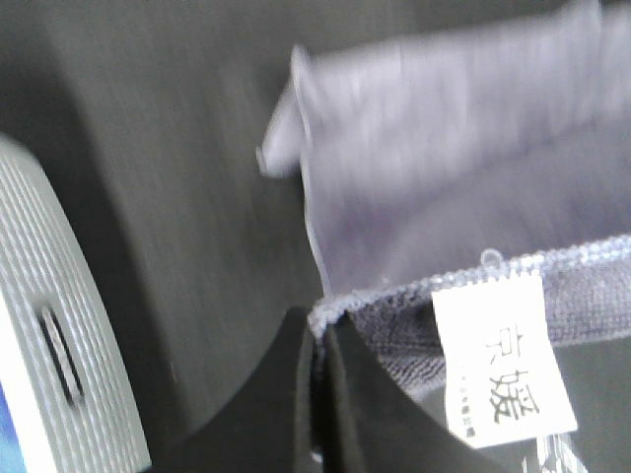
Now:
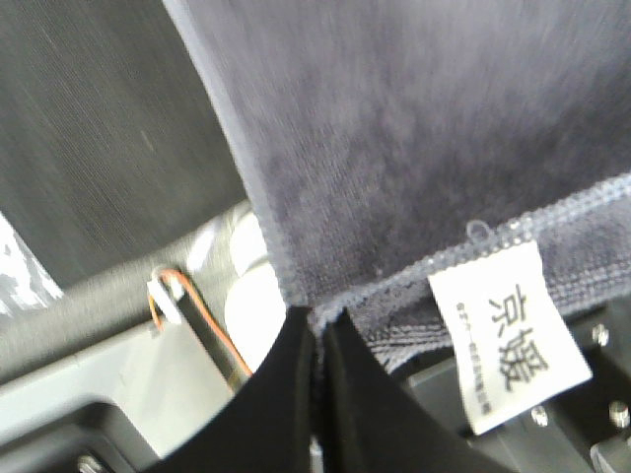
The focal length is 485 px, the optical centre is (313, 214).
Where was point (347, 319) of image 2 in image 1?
on the gripper
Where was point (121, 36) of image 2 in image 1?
out of view
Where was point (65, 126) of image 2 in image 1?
out of view
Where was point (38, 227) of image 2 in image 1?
out of view
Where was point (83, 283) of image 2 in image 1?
out of view
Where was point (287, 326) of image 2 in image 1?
on the gripper
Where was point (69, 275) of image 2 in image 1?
out of view
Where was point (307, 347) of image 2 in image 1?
on the gripper
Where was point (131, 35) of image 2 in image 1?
out of view
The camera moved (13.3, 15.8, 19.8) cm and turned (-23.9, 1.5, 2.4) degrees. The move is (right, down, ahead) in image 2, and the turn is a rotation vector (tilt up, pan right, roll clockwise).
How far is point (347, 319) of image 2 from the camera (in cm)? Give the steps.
In image 1: it moves with the camera, so can't triangulate
Depth by eye ~ 10.9 cm
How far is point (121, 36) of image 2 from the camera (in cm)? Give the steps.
In image 1: out of view, so can't triangulate
Depth by eye ~ 23.1 cm
